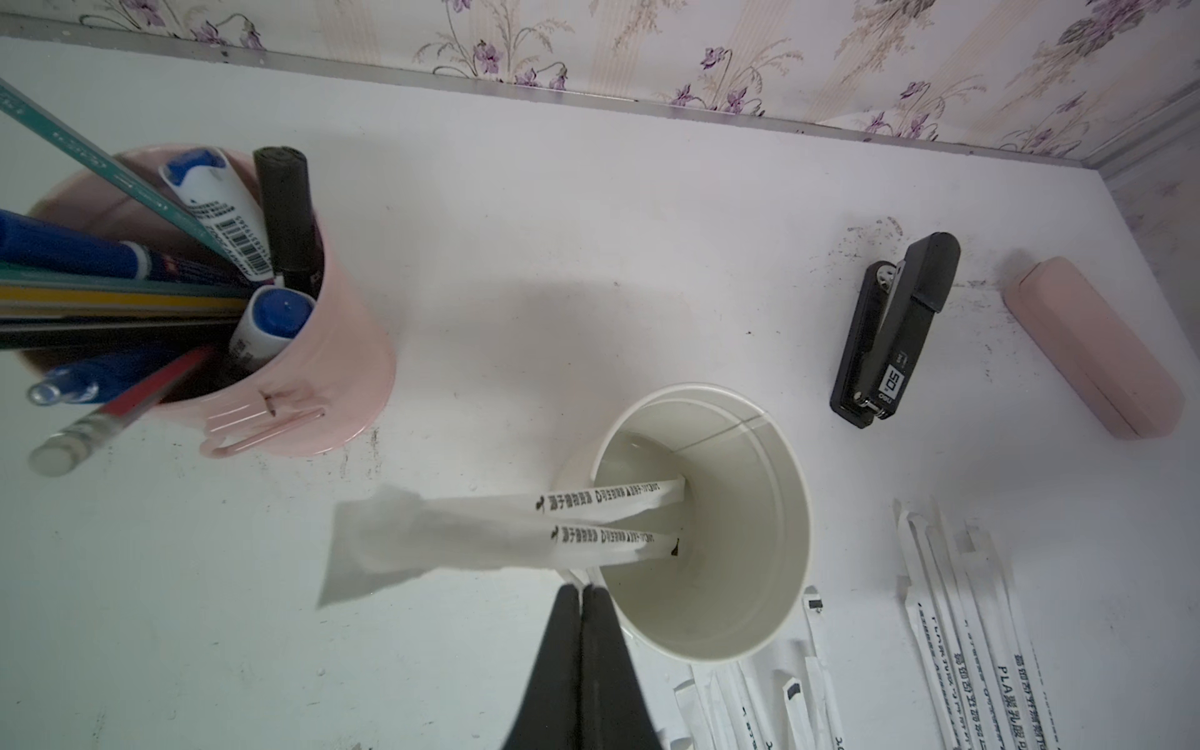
the pink cup is the destination; in depth from the camera, the pink case near (1069, 303) goes closer
To place the pink cup at the black stapler, the robot would have to move it horizontally to the right in the image.
Looking at the image, the black stapler is positioned relative to the pink cup in this vertical direction: up.
If the pink cup were picked up and set down at the pink case near (1069, 303), it would have traveled across the image to the right.
Pushing the pink cup to the black stapler moves it, in depth from the camera, farther
